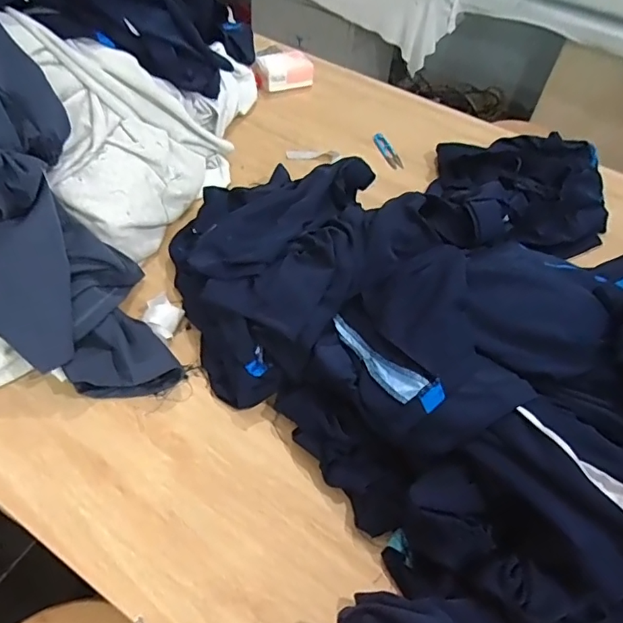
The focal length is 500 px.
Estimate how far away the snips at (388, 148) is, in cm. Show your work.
Edges: (376, 133), (400, 168)
Real size ≈ 9.3 cm
Apparent size = √((400 - 376)² + (168 - 133)²) = 42 px
Depth = focal length × real size / apparent size = 500 × 9.3 / 42 = 110.7 cm
